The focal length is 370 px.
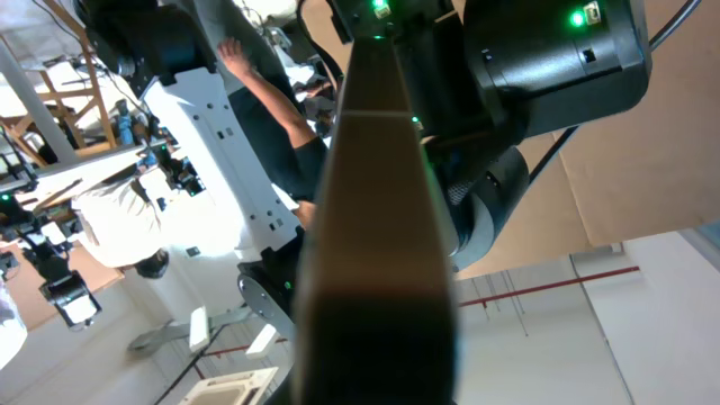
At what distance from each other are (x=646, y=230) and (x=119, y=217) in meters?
2.53

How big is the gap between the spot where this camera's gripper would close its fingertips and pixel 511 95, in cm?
12.6

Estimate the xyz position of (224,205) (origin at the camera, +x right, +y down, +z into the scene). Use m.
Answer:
(-0.138, 0.002, 0.365)

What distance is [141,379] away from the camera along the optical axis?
15.126ft

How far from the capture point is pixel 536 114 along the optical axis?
0.16 m

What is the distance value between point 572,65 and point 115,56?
0.36m

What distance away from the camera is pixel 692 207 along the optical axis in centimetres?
72.3

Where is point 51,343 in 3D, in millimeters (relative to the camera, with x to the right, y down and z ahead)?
(-3513, 1587, 4077)

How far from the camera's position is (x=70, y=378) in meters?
4.05

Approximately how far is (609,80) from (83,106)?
3.10 meters

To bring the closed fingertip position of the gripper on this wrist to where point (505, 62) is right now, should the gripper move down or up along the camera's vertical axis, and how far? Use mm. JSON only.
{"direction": "up", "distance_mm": 93}

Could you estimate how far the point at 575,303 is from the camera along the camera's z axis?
285.7cm

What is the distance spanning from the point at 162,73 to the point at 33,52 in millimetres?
2755

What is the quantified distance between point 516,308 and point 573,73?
3418mm

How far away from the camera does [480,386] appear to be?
2.69 meters

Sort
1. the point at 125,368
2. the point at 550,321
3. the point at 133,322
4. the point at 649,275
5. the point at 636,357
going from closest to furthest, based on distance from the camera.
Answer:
1. the point at 636,357
2. the point at 649,275
3. the point at 550,321
4. the point at 125,368
5. the point at 133,322

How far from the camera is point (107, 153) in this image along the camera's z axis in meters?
1.71

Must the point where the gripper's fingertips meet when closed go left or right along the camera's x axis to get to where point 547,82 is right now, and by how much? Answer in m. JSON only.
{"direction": "right", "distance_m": 0.078}

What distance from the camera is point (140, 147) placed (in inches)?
71.67

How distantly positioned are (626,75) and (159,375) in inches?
234.25

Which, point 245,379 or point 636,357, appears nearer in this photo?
point 636,357

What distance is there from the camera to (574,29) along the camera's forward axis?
134mm

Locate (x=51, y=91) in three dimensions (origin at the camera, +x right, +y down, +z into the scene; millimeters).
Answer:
(-1974, -705, 2290)

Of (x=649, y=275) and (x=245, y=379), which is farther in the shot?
(x=245, y=379)

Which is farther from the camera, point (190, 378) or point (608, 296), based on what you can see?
point (190, 378)

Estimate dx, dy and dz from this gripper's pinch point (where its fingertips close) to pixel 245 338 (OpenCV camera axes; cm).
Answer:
(-150.2, 170.5, 458.9)

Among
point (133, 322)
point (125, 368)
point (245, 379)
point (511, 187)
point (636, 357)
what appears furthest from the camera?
point (133, 322)
